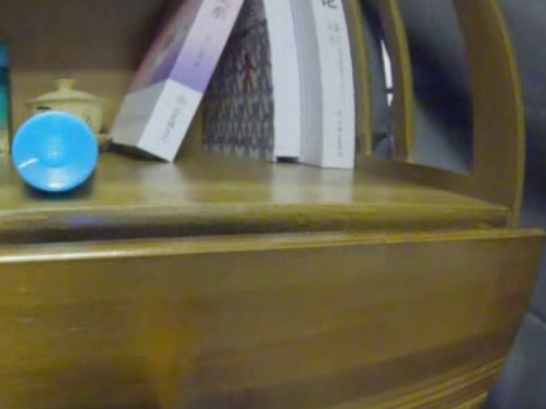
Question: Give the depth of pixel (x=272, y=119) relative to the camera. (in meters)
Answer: about 0.374 m

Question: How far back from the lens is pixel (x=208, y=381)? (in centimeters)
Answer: about 13.3 cm

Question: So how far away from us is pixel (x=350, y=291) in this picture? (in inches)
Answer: about 6.1 in

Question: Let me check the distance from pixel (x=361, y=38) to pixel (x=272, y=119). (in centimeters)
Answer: about 12.6 cm

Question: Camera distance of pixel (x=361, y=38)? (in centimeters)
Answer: about 36.3 cm

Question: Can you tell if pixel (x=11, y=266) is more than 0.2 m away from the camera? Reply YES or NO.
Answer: NO

